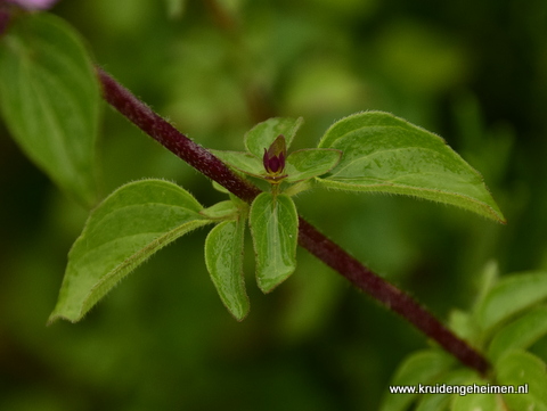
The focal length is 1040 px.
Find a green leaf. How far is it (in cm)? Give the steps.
Position in the image: (403, 164)
Edge pixels: (326, 134), (504, 219)
Apparent size = √((504 - 326)² + (219 - 134)²) = 197 px
Physical size ≈ 2.4 cm
Distance = focal length × physical size / apparent size = 1040 × 2.4 / 197 = 12.7 cm
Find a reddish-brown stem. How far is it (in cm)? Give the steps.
Position in the image: (305, 229)
Edge pixels: (97, 72), (487, 369)
Apparent size = √((487 - 97)² + (369 - 72)²) = 490 px
Physical size ≈ 6.1 cm
Distance = focal length × physical size / apparent size = 1040 × 6.1 / 490 = 12.9 cm
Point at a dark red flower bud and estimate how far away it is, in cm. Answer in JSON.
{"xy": [275, 156], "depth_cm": 12.6}
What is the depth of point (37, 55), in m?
0.14
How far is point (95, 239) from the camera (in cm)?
12.8
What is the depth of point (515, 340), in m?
0.15
